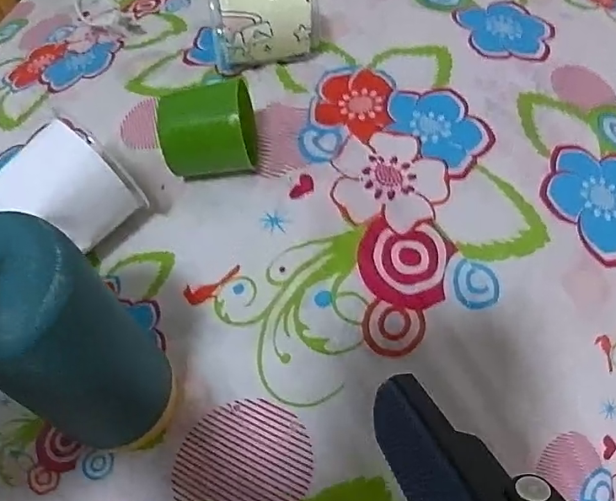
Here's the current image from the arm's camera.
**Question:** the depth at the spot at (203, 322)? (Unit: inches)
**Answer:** 10 in, roughly.

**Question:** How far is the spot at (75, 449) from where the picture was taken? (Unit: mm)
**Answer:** Estimated at 208 mm.

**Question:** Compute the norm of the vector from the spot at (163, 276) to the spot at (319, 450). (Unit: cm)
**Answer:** That's roughly 12 cm.

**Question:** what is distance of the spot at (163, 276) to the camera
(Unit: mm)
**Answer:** The spot at (163, 276) sits about 260 mm away.

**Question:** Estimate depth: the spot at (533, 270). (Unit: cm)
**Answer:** It's about 24 cm away.

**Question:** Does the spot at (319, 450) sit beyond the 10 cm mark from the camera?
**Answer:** yes

